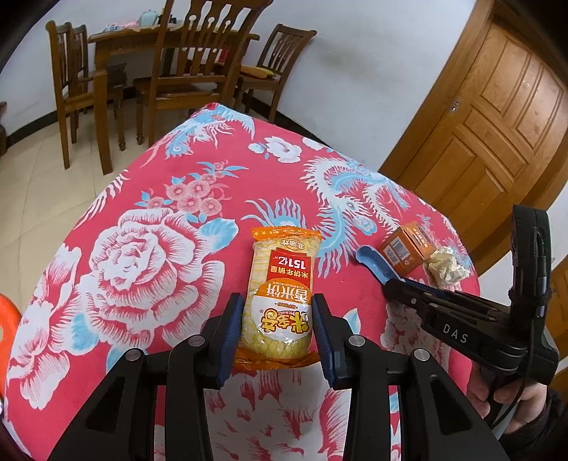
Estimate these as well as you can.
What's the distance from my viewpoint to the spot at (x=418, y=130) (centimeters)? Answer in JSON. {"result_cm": 101.0}
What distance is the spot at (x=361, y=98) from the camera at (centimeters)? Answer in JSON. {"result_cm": 113.4}
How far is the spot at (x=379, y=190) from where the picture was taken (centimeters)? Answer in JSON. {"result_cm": 33.1}
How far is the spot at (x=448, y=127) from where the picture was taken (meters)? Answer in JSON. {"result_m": 0.977}
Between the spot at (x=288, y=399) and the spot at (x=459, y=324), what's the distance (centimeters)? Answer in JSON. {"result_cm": 11.5}
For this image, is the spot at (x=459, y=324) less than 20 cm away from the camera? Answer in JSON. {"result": true}
